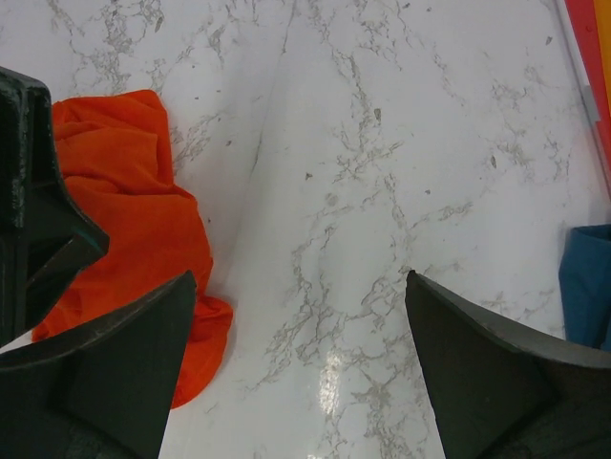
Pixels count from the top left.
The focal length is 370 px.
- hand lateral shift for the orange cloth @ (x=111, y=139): 13.8 centimeters left
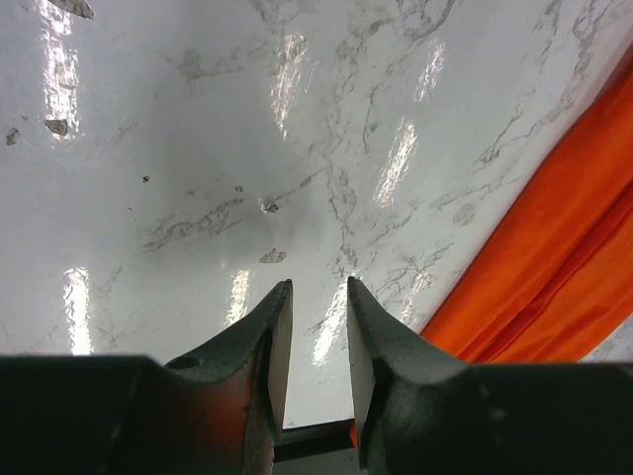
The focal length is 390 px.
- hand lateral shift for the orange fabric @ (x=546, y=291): 13.8 centimeters right
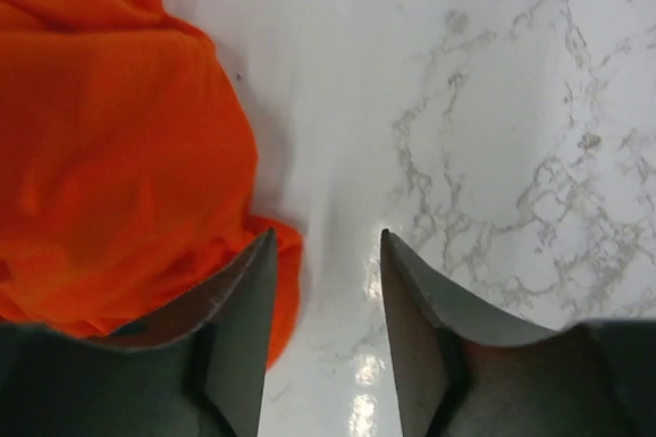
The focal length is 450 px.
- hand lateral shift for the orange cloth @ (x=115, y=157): 6.8 centimeters left
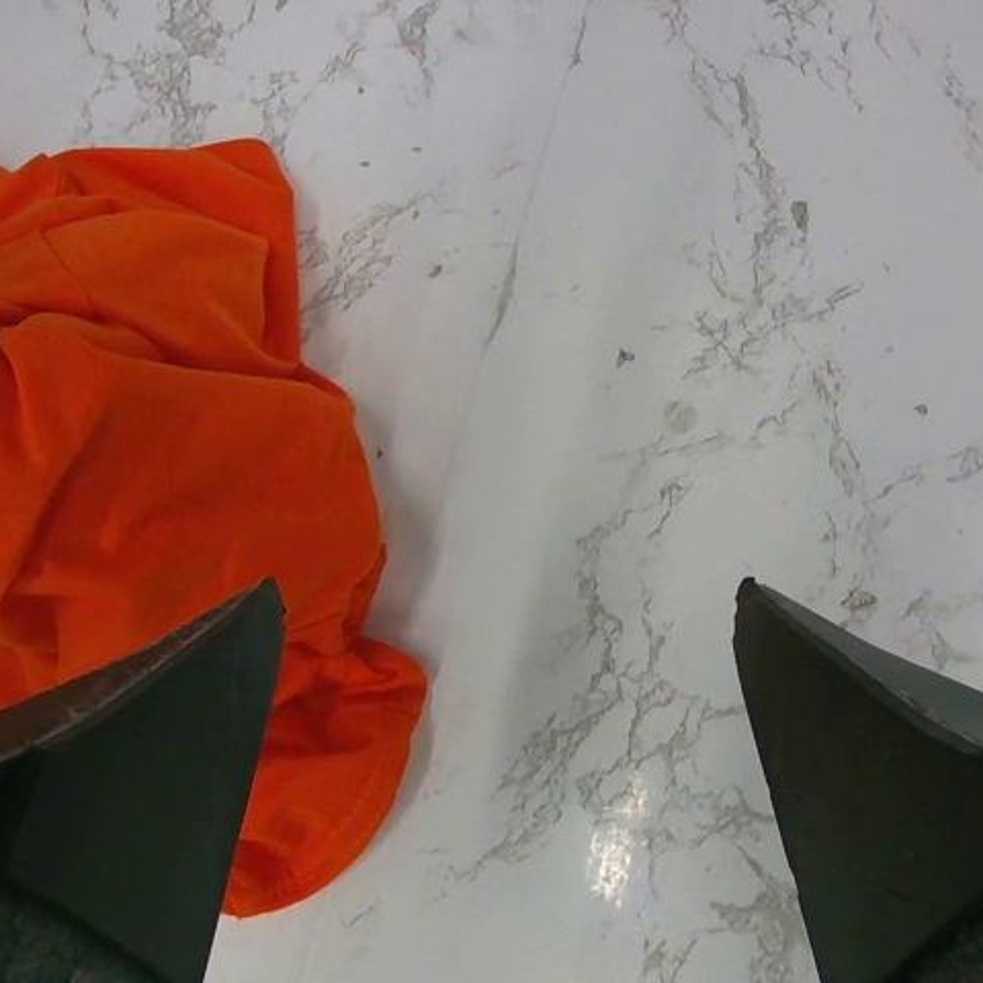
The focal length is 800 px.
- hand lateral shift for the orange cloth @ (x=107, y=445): 9.5 centimeters left
